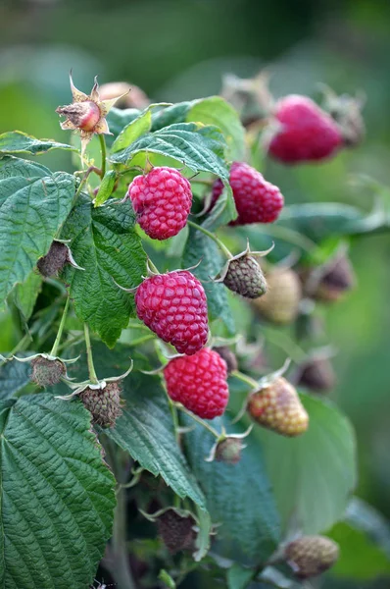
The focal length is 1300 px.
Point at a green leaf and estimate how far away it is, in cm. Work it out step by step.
Position in the image: (232, 496)
Endpoints: (187, 417), (264, 561)
Size in pixels = √((264 - 187)² + (561 - 417)²) = 163 px
True size ≈ 5.3 cm
Depth = focal length · true size / size in pixels = 1300 · 5.3 / 163 = 42.3 cm
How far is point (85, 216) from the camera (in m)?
0.364
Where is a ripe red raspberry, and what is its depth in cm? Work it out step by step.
Position in the image: (174, 309)
Endpoints: (153, 276), (200, 348)
Size in pixels = √((200 - 153)² + (348 - 276)²) = 86 px
True size ≈ 2.4 cm
Depth = focal length · true size / size in pixels = 1300 · 2.4 / 86 = 36.3 cm
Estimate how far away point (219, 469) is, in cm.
42.3
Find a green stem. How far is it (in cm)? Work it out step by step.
Position in the image: (60, 329)
Endpoints: (53, 354), (69, 296)
Size in pixels = √((69 - 53)² + (354 - 296)²) = 60 px
True size ≈ 1.7 cm
Depth = focal length · true size / size in pixels = 1300 · 1.7 / 60 = 36.8 cm
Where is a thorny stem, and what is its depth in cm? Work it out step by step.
Position in the image: (89, 356)
Endpoints: (84, 323), (94, 384)
Size in pixels = √((94 - 84)² + (384 - 323)²) = 62 px
True size ≈ 1.7 cm
Depth = focal length · true size / size in pixels = 1300 · 1.7 / 62 = 35.6 cm
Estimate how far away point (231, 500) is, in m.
0.423
